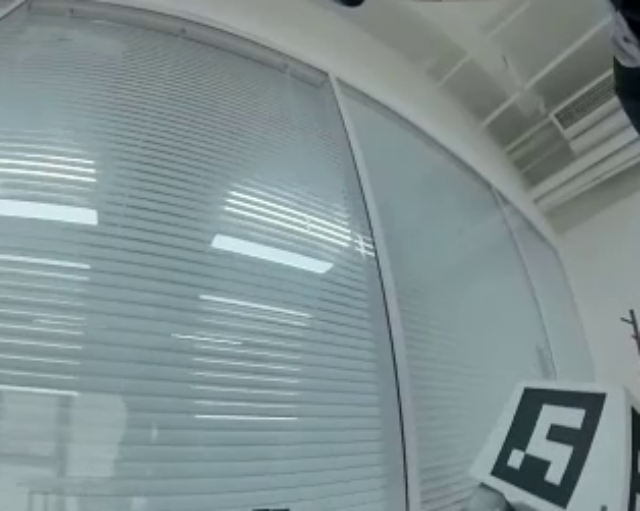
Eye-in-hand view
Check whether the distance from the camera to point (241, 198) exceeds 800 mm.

No

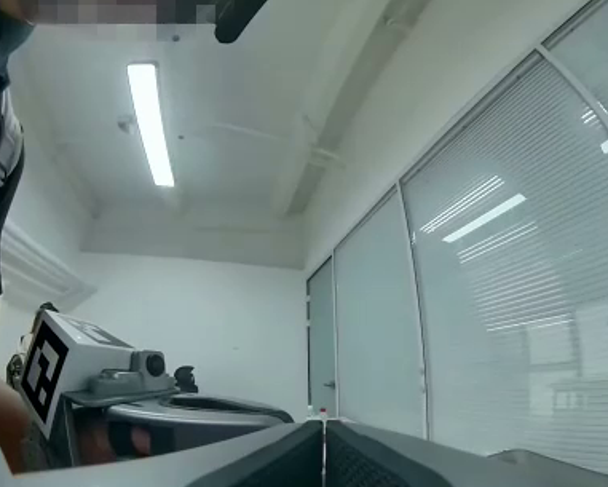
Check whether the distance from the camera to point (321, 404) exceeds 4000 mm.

No

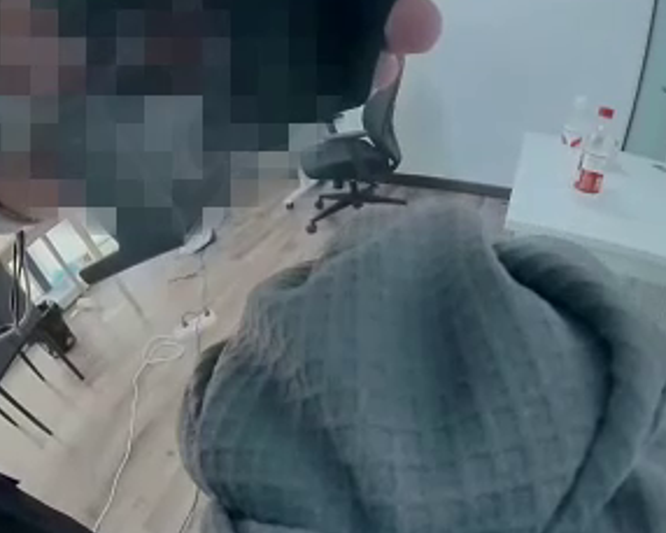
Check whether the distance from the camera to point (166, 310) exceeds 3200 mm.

No

